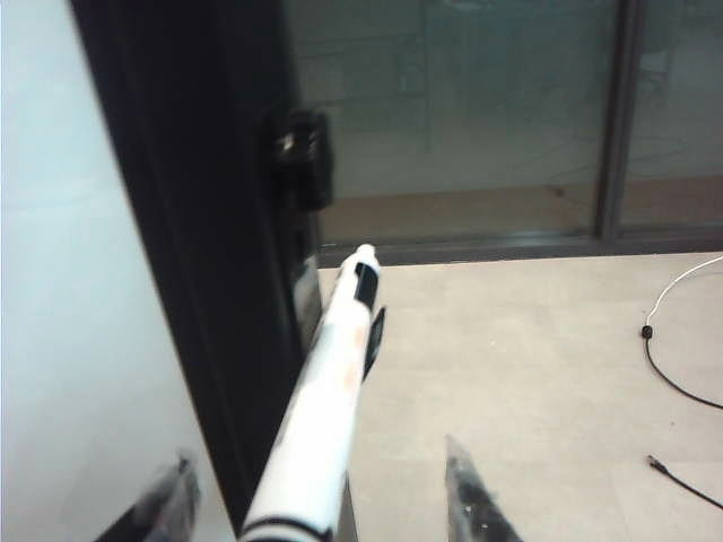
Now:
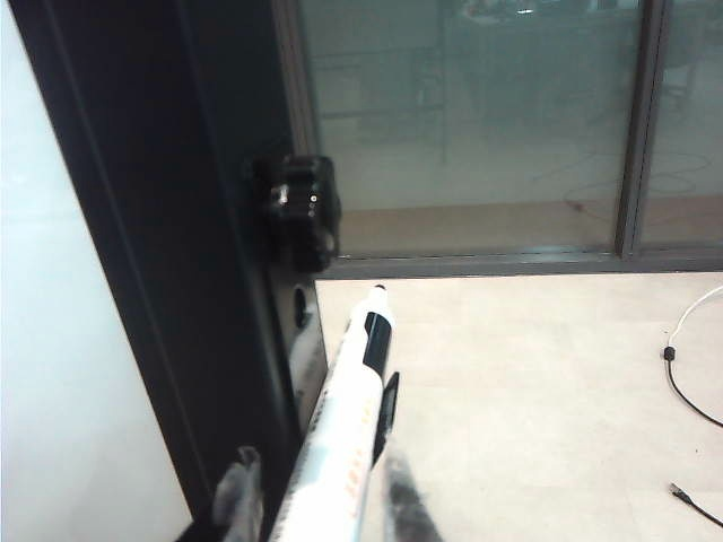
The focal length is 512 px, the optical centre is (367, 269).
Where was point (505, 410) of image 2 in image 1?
[489, 390]
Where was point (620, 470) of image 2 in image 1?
[600, 444]
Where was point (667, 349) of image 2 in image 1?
[644, 328]
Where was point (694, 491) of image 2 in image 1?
[670, 462]
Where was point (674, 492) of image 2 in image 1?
[652, 463]
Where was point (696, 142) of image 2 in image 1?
[672, 127]
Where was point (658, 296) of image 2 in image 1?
[636, 278]
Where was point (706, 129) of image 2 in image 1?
[682, 113]
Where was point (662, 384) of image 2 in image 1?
[640, 361]
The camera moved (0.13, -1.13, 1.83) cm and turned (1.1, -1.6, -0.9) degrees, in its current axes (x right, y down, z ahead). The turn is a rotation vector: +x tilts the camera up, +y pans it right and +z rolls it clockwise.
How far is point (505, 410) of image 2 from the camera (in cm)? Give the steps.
Match in image 1: (489, 390)
Lens distortion: small
With the camera's turn undone = (489, 390) rotated by (-1.1, 1.6, 0.9) degrees = (503, 403)
Parallax in y = 403 - 410 = -7 px, too small to triangulate
Estimated depth ≈ 128.2 cm
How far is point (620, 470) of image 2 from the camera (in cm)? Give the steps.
Match in image 1: (600, 444)
Lens distortion: small
With the camera's turn undone = (600, 444) rotated by (-1.1, 1.6, 0.9) degrees = (616, 461)
Parallax in y = 461 - 470 = -9 px, too small to triangulate
Estimated depth ≈ 109.1 cm
